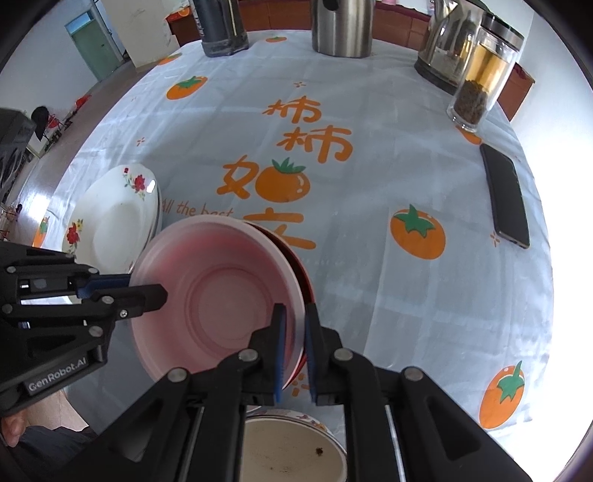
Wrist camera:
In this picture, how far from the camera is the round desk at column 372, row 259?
20.0 cm
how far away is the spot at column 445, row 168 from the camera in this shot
23.7 cm
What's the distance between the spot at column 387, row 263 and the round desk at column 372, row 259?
1.4 cm
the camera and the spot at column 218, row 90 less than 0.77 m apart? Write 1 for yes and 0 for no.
1
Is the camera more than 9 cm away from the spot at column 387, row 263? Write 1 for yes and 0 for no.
1
